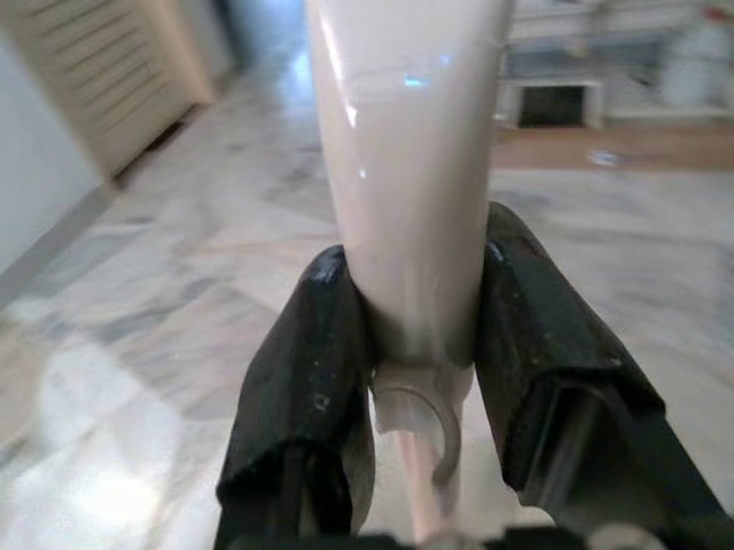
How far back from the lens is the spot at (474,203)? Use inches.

around 2.5 inches

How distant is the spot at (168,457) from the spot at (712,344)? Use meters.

around 1.038 meters

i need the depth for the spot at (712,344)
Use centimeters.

around 84.2 centimeters

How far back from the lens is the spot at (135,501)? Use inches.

around 33.5 inches

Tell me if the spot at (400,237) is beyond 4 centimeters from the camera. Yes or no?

yes

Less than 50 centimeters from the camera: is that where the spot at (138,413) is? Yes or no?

no

